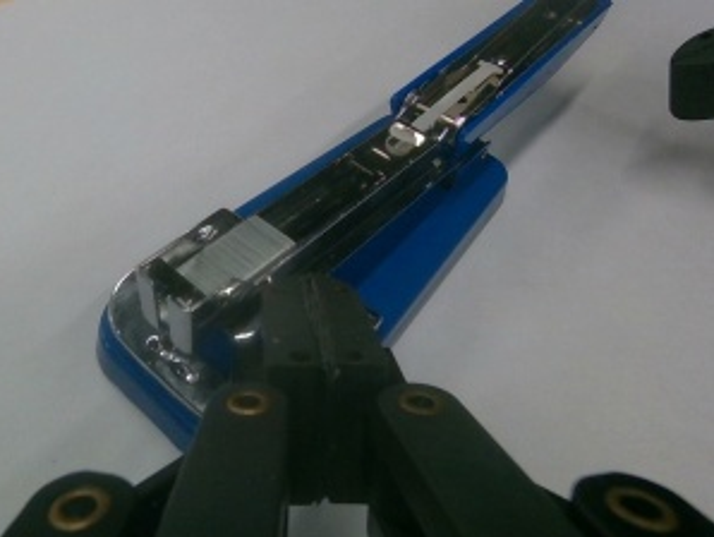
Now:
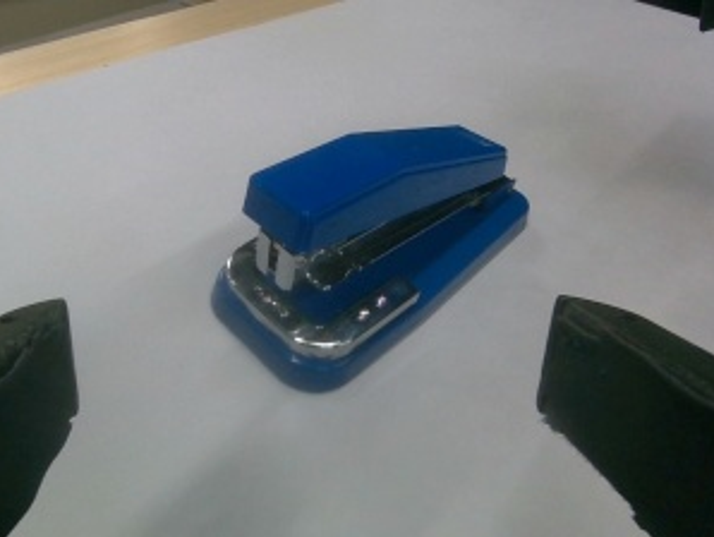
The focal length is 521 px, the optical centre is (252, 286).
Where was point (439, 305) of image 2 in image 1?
[405, 322]
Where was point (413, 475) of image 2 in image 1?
out of view
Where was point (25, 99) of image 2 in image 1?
out of view
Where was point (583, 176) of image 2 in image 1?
[559, 125]
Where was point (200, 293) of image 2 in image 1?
[80, 338]
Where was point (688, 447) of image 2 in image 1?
on the gripper
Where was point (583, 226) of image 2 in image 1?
[567, 192]
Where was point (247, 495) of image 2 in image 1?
out of view
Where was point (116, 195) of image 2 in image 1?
out of view
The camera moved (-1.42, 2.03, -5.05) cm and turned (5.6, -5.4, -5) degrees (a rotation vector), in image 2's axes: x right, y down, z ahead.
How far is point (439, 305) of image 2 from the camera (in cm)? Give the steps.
In image 1: (405, 322)
Lens distortion: small
Without the rotation = (405, 322) rotated by (-5.6, 5.4, 5) degrees = (456, 392)
Disparity in y = 392 - 305 = 87 px
Pixels from centre = 392 - 286 = 106 px
Depth = (focal length * move down - pixels from centre * move ahead) / disparity = (521 * 2.03 - 106 * (-5.05)) / 87 = (1057.63 - (-535.3)) / 87 = 1592.93 / 87 = 18.3 cm
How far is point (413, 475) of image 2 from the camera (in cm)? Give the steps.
In image 1: out of view, so can't triangulate
Estimated depth: about 14.1 cm
